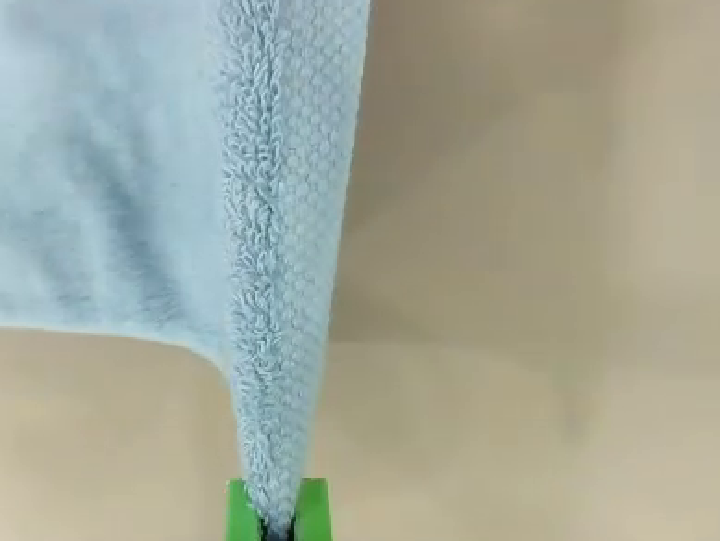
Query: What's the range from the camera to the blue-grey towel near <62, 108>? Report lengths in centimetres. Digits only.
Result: 23.0
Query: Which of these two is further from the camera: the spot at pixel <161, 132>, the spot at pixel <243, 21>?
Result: spot at pixel <161, 132>
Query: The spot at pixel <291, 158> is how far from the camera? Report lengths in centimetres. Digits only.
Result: 12.3
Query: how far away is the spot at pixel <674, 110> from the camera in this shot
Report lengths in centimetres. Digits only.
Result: 21.8
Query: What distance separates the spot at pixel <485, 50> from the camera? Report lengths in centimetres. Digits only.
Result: 21.8
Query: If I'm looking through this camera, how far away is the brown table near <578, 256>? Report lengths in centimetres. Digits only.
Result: 23.4
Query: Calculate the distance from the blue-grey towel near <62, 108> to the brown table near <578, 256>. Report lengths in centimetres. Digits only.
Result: 19.7
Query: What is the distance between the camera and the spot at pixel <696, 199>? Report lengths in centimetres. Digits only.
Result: 22.5
